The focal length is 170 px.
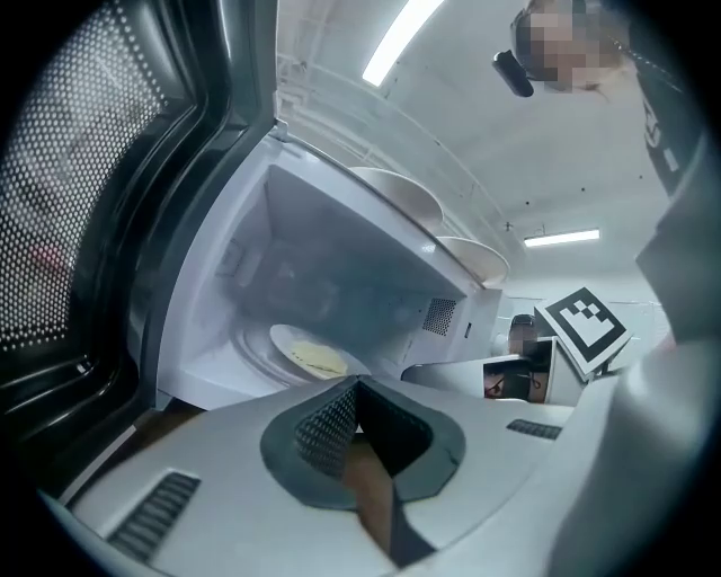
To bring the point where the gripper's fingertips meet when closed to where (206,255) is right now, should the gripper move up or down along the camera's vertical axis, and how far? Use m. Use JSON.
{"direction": "up", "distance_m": 0.076}

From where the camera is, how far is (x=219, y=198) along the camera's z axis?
85mm

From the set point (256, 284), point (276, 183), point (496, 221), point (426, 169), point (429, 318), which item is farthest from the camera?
point (496, 221)

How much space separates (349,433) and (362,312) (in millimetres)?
344

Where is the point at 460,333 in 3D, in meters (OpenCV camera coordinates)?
(0.141, 0.064, 0.218)

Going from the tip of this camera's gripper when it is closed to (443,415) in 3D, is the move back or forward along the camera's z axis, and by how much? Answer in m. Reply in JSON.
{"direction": "back", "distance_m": 0.055}

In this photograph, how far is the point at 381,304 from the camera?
0.38m

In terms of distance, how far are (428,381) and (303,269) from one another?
33.4cm

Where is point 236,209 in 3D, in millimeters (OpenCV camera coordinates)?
(-90, -57, 100)

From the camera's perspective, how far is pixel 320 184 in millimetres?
125

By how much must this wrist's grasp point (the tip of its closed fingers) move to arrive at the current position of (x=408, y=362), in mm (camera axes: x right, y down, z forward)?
(69, 68, 149)

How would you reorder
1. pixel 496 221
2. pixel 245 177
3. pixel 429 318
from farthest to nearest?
pixel 496 221, pixel 429 318, pixel 245 177

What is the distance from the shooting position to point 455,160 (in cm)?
198.5

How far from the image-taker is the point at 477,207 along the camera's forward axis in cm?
250.3

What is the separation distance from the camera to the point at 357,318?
16.84 inches

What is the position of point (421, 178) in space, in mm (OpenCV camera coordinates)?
(946, -1703, 2297)

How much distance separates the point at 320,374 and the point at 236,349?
101 millimetres

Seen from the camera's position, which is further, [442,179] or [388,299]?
[442,179]

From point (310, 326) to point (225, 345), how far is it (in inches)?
9.33

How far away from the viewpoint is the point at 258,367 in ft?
0.49

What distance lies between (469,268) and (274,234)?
0.34m

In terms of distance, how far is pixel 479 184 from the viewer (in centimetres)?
214.5

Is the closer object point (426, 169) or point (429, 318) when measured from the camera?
point (429, 318)

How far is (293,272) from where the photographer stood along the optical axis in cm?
36.7

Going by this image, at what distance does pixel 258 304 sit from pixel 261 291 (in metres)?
0.03

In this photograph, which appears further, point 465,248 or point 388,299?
point 388,299

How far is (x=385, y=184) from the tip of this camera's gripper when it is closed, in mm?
155
